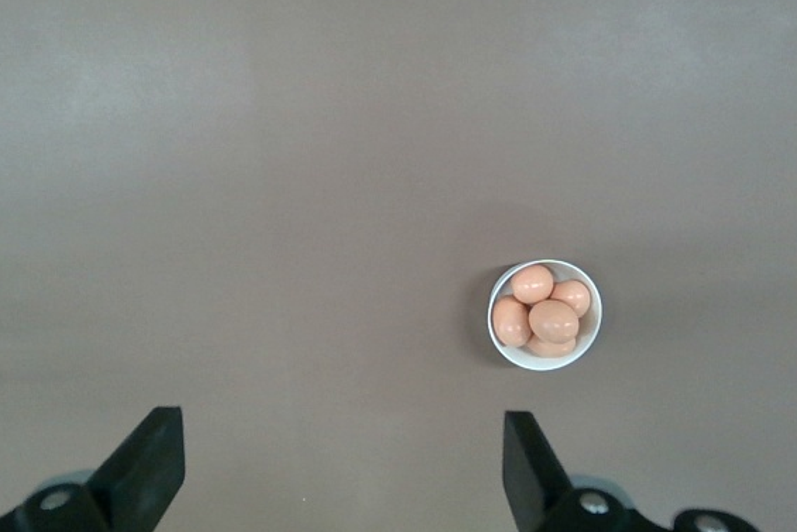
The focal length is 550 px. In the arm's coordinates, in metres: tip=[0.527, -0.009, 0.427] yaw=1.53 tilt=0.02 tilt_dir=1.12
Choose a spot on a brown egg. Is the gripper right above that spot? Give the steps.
Brown egg: at (511, 313)
Where the gripper would land: (364, 231)
Offset right in the picture ≈ 0.150 m
Offset up in the picture ≈ -0.084 m
Picture right, in the arm's axes = (cos(yaw), sin(yaw)) = (cos(1.53), sin(1.53)) = (0.041, 0.999)
Picture up, in the arm's axes = (-sin(yaw), cos(yaw)) = (-0.999, 0.041)
Move = offset right · picture right + offset up · picture up = 0.150 · (0.041, 0.999) + (-0.084) · (-0.999, 0.041) = (0.090, 0.146) m
Target = tip + move = (0.527, -0.009) + (0.090, 0.146) = (0.617, 0.137) m
Length of the move = √(0.090² + 0.146²) = 0.172 m
Lined up (within 0.02 m)? 0.172 ≥ 0.02, so no
